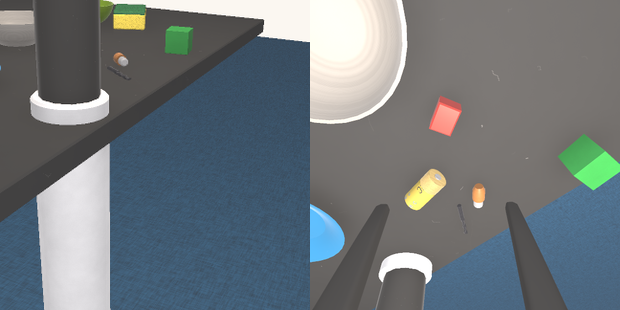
- Would you say the battery located at (425, 189) is behind the bowl located at (354, 57), depth-wise, from the camera's view? Answer yes or no.
- yes
- What's the as-the-crow-flies distance from the block located at (445, 115) to the battery located at (425, 189)?
- roughly 3.6 inches
- Could you estimate how far the point at (498, 277) is from the camera?
- roughly 87.5 inches
